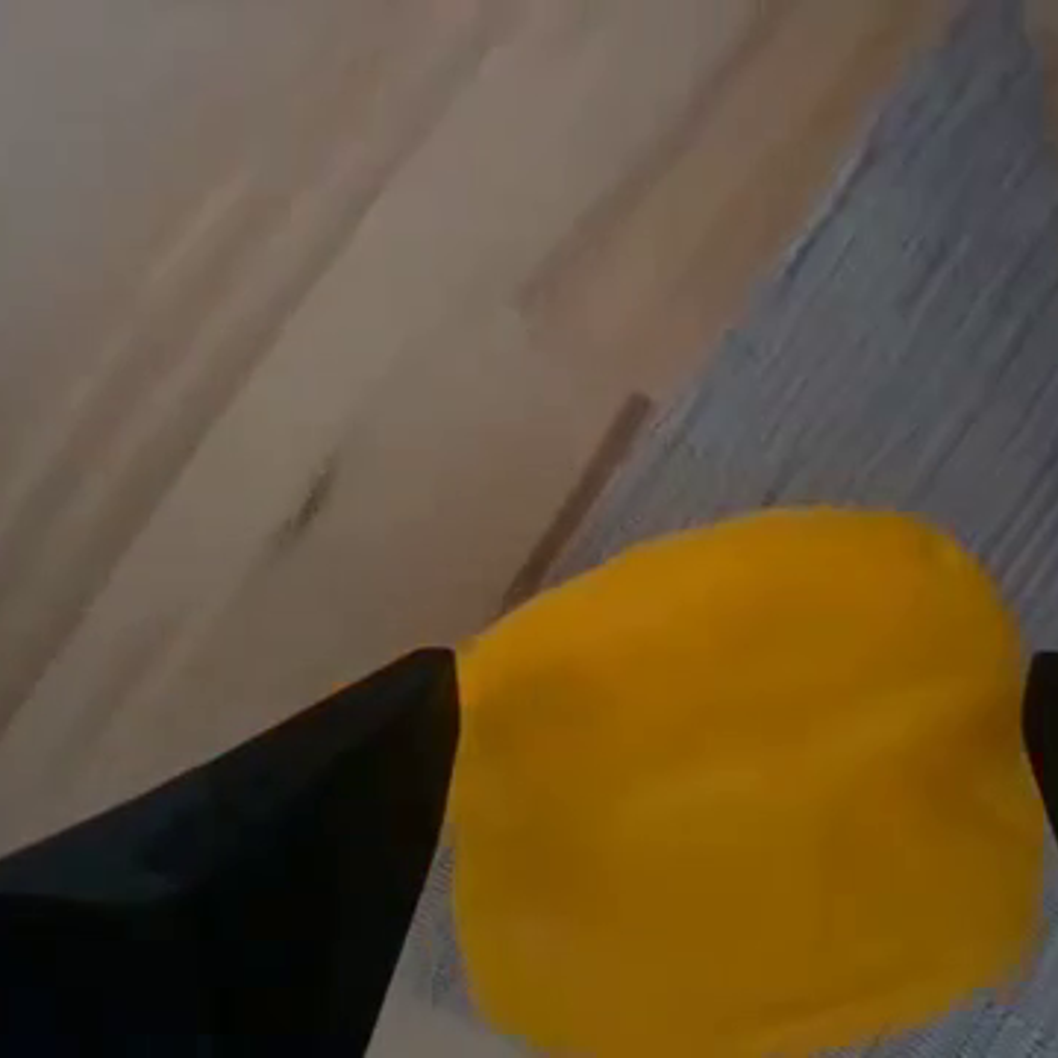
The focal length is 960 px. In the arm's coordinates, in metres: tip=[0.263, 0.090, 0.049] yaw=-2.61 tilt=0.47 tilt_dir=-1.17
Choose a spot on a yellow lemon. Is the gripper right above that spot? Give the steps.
Yellow lemon: pixel (742, 780)
Going straight down, the gripper lands at: (734, 692)
Gap right in the picture ≈ 0.001 m
Gap up in the picture ≈ -0.012 m
Picture right, in the arm's axes = (cos(yaw), sin(yaw)) = (cos(-2.61), sin(-2.61)) = (-0.862, -0.507)
Picture up, in the arm's axes = (-sin(yaw), cos(yaw)) = (0.507, -0.862)
Move = gap right × picture right + gap up × picture up = 0.001 × (-0.862, -0.507) + (-0.012) × (0.507, -0.862) = (-0.007, 0.010) m
New position = tip + move = (0.263, 0.090) + (-0.007, 0.010) = (0.256, 0.100) m
Distance to move = √((-0.007)² + 0.010²) = 0.012 m
Lined up (within 0.02 m)? 0.012 < 0.02, so yes
